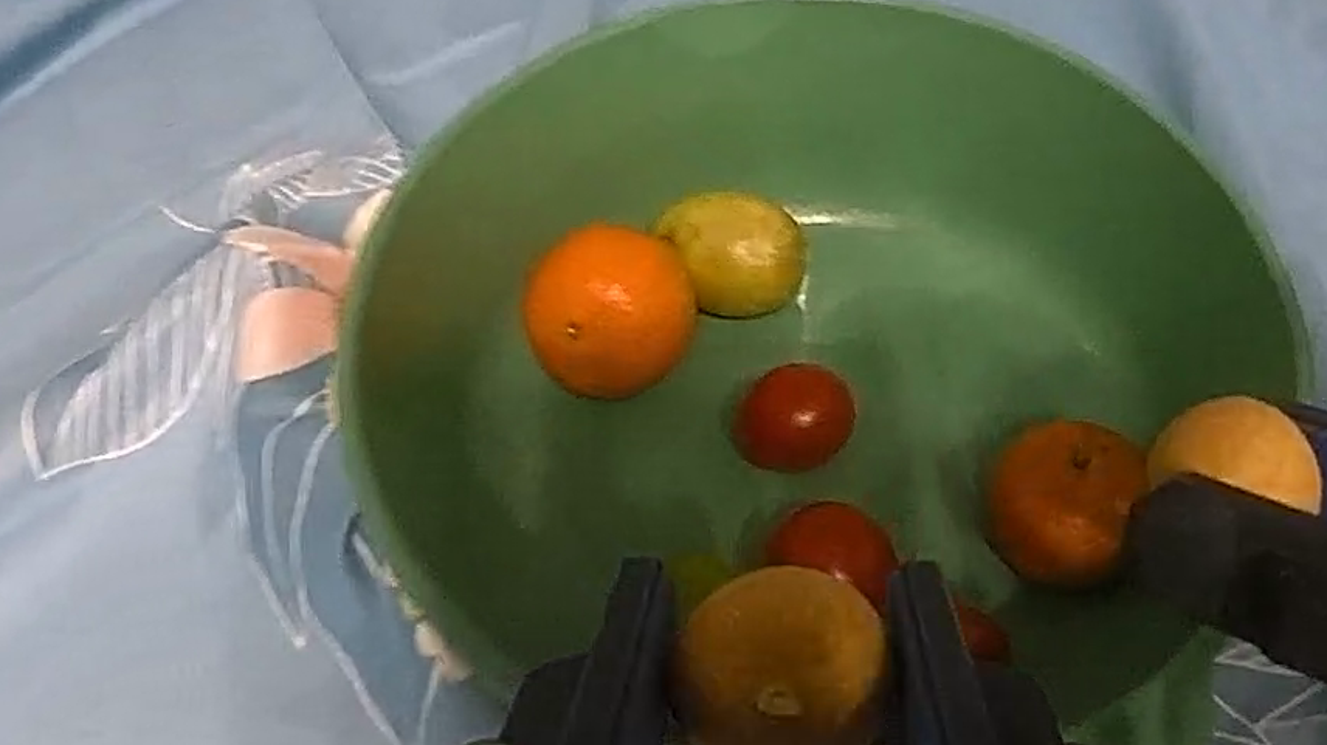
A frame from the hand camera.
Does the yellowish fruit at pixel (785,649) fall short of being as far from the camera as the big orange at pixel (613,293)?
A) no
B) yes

B

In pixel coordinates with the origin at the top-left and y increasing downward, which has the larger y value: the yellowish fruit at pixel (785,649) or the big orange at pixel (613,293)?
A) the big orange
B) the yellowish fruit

B

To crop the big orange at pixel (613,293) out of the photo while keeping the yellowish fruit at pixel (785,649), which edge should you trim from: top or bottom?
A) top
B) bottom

A

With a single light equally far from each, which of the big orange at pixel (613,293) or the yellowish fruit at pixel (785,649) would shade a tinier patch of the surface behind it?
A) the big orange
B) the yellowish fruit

B

